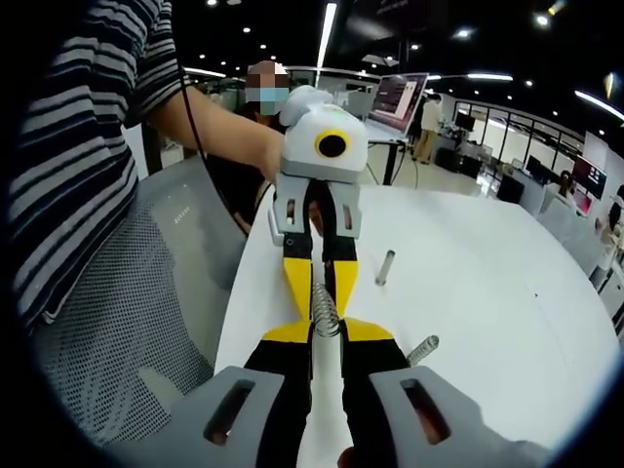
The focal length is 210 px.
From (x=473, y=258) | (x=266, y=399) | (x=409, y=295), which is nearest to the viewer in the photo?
(x=266, y=399)

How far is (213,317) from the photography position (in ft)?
0.76

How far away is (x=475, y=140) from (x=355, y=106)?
3489 millimetres

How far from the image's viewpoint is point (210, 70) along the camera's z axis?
3938mm

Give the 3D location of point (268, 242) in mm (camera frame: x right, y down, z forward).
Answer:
(-92, 20, 361)

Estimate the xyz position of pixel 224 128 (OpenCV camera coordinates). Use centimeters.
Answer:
(-13.1, -14.1, 23.6)

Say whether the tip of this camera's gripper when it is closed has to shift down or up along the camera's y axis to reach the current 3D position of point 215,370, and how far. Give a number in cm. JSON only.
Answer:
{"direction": "down", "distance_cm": 8.9}

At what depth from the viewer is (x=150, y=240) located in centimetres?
18.2

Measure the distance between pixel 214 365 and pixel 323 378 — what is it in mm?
139

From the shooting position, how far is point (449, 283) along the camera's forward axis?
296 mm

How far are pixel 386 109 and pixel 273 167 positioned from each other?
0.67 m

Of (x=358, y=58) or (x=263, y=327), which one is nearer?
(x=263, y=327)

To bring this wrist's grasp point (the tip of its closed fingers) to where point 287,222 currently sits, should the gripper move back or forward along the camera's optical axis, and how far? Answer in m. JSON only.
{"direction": "forward", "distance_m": 0.041}

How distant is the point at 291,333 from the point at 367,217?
0.39m

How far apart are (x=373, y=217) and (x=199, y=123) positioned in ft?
1.29

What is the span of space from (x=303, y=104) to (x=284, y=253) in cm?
12.8

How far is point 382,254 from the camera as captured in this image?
1.158 feet

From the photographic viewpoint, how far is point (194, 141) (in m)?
0.24

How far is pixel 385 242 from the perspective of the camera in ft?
1.26

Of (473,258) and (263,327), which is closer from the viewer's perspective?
(263,327)

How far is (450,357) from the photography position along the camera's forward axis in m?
0.19

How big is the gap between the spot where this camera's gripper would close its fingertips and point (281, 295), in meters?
0.15

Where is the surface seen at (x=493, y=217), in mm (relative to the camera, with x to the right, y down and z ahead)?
(611, -47, 537)

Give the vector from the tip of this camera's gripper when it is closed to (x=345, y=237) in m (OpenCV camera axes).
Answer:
(0.018, -0.057, 0.050)

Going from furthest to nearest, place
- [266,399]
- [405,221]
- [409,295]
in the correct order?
1. [405,221]
2. [409,295]
3. [266,399]

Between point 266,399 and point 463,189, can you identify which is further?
point 463,189

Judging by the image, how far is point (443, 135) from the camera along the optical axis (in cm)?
403.8
